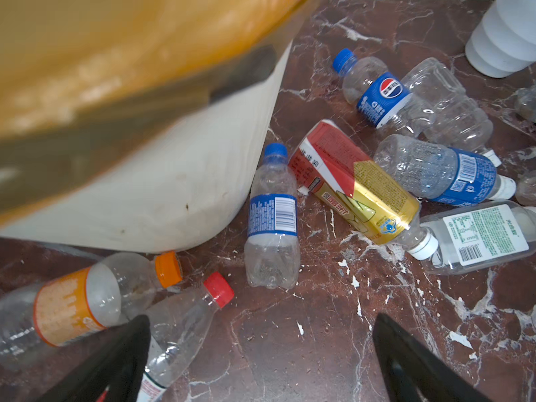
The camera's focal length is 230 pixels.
**Question:** From the viewpoint of someone facing the lens, which side is the orange cap at pixel (166, 263) on when compared to the blue-capped bottle at pixel (271, 250), right or left?
**Answer:** Right

**Question:** In a left-right flipped copy of this picture, which side would the blue cap at pixel (345, 56) be on relative to the orange cap at pixel (166, 263), left or right?
**Answer:** Left

**Question:** If the only one of the blue cap at pixel (345, 56) and the blue-capped bottle at pixel (271, 250) left unmoved is the one nearest the lens, is the blue cap at pixel (345, 56) left unmoved?
**Answer:** No

**Question:** Compared with the blue cap at pixel (345, 56), does the orange cap at pixel (166, 263) have more room between it and the photo's top edge?
**Answer:** Yes

**Question:** To drag a selection box from the center of the blue cap at pixel (345, 56) to the center of the orange cap at pixel (166, 263) in top-origin pixel coordinates, would the y displacement be negative or positive?
**Answer:** Positive

**Question:** Relative to the blue-capped bottle at pixel (271, 250), does the blue cap at pixel (345, 56) belong to the background or the foreground of the shot?
**Answer:** The background

